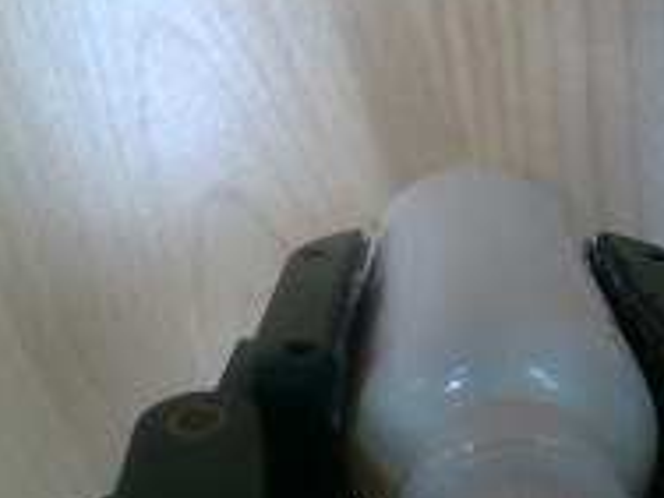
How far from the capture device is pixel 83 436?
16.2 cm

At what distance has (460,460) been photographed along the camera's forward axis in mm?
65

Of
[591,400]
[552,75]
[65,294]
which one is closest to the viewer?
[591,400]

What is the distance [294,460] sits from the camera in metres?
0.077

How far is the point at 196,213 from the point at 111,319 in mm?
28

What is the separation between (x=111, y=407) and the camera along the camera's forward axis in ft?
0.521

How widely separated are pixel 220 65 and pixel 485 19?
0.044 metres

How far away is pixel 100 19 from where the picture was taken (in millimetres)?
129

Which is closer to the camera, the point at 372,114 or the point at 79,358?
the point at 372,114

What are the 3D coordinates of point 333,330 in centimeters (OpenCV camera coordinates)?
(0.0, 0.9, 8.1)

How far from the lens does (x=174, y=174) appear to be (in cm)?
13.9

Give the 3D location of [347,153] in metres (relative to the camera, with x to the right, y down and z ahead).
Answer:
(0.003, -0.017, 0.135)

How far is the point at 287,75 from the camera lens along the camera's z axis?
5.15 inches

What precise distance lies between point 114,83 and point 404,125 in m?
0.049

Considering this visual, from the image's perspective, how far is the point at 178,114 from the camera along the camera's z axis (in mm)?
134

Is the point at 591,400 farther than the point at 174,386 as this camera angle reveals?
No

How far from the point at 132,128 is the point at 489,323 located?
8.4 centimetres

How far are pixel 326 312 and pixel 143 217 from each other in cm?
6.8

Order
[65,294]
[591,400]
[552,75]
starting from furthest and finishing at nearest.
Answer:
[65,294] → [552,75] → [591,400]

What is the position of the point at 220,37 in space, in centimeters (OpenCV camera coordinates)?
(-1.8, -3.5, 12.9)

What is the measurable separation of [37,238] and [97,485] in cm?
5.7

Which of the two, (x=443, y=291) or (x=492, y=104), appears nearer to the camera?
(x=443, y=291)

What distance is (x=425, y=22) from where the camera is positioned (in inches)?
4.96
